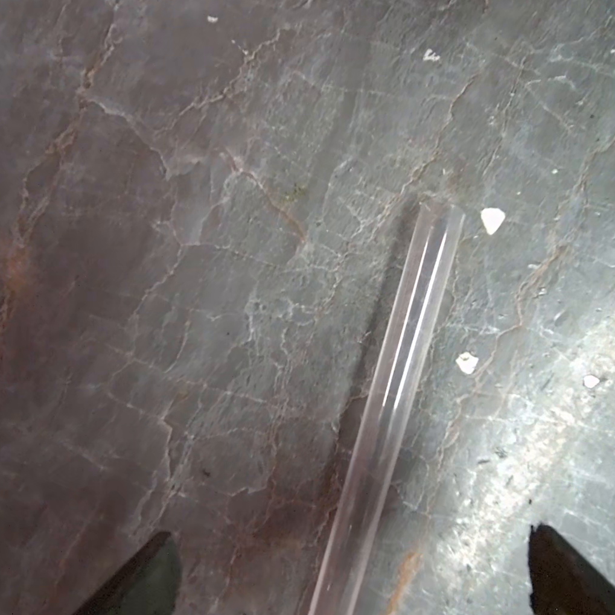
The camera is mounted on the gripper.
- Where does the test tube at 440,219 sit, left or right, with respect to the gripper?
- Easy: right.
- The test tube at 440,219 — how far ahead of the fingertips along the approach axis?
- I'd say 83mm.
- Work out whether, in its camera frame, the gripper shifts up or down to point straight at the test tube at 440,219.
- Move the hand up.
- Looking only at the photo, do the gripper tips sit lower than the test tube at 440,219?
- Yes.
